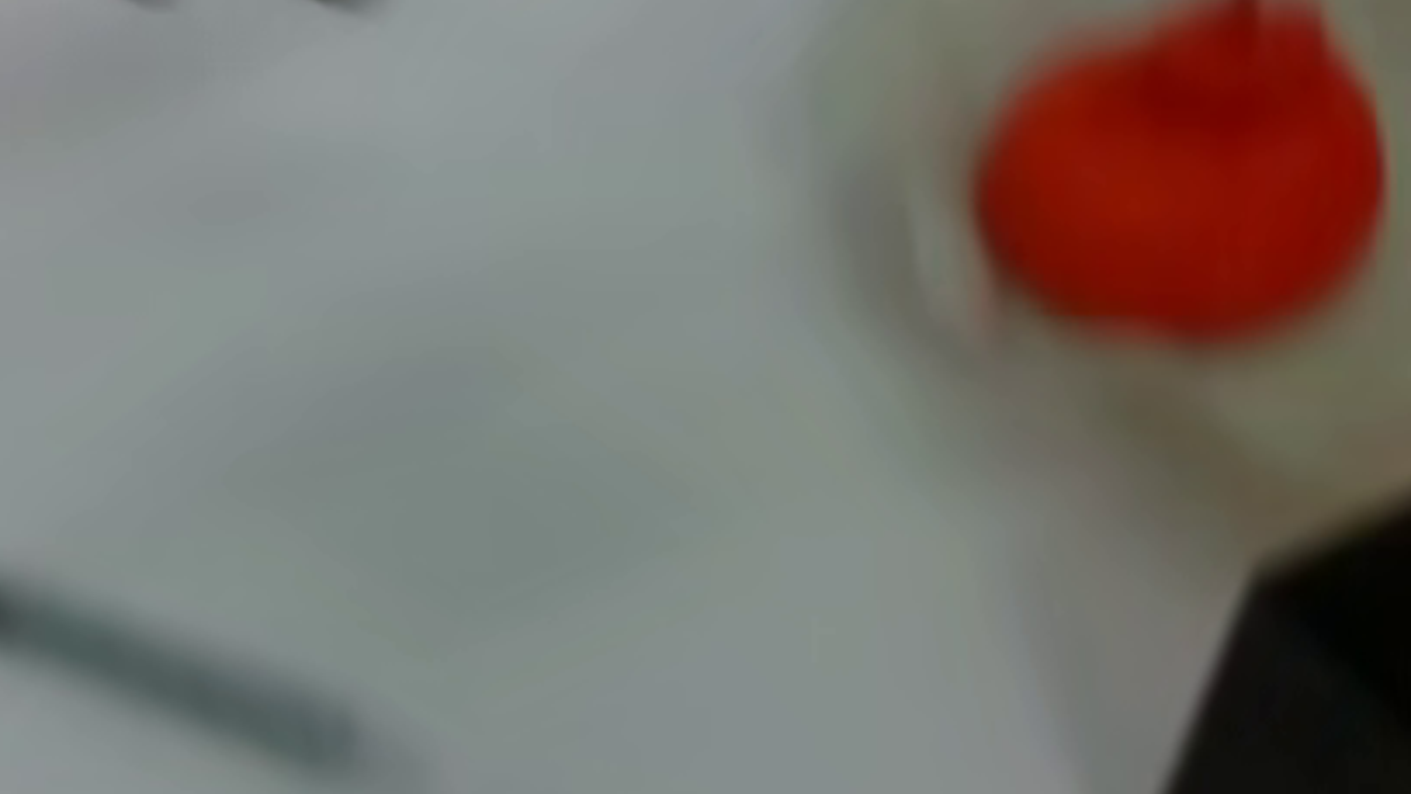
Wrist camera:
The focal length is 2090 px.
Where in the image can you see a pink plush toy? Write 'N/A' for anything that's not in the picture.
N/A
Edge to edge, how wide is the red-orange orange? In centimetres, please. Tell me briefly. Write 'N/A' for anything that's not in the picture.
Width-wise, the red-orange orange comes in at 8.8 centimetres.
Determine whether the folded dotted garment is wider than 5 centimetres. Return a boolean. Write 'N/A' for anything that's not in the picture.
N/A
